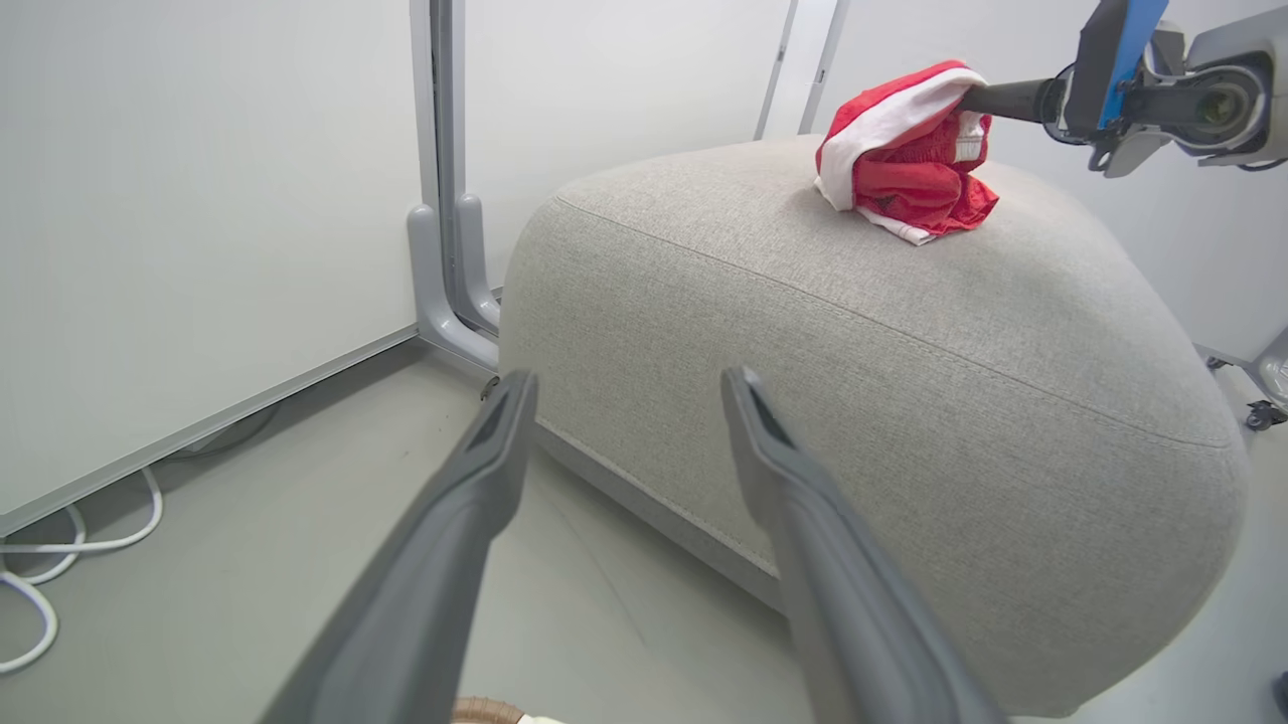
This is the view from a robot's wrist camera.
Query: The red garment width?
Result: Just about 120 millimetres.
Query: Measure the red garment at <901, 154> to the grey seat at <977, 363>, straight line.
Result: About 155 millimetres apart.
Query: Depth check: which is nearer the camera, the grey seat or the red garment?
Result: Looks like the grey seat.
